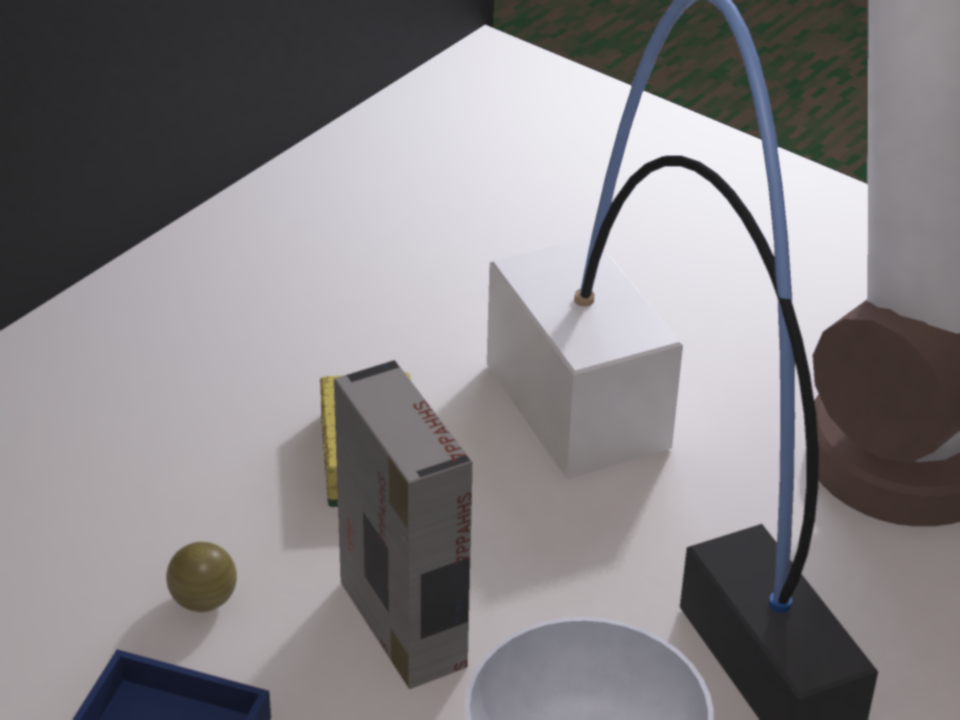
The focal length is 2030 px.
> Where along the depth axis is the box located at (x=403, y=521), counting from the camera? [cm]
111
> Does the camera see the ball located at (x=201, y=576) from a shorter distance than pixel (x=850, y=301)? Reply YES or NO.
YES
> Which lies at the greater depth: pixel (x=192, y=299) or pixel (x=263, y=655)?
pixel (x=192, y=299)
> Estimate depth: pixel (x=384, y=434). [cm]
112
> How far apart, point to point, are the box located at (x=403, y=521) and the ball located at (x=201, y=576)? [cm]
16
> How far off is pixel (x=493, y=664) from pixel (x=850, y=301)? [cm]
48
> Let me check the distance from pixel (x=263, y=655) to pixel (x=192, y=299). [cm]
35
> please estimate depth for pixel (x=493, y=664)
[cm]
115
